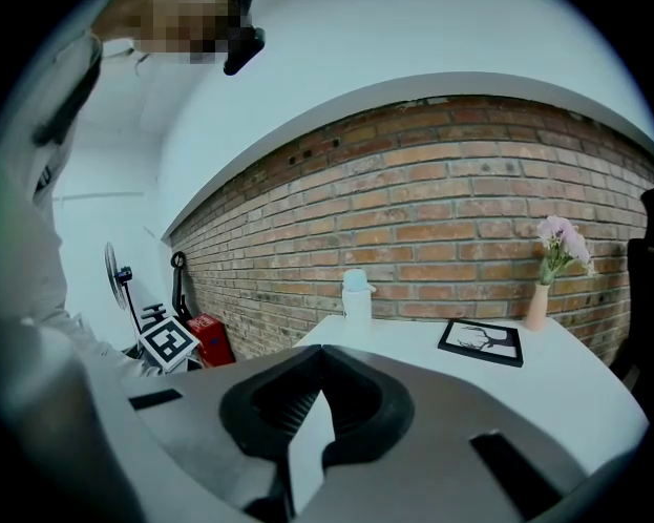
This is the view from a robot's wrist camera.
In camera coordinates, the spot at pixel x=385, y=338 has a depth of sixteen inches.
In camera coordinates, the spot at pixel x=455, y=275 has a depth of fifteen inches.
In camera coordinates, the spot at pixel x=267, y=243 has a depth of twenty-seven inches.
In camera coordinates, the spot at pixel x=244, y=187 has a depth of twenty-nine inches.
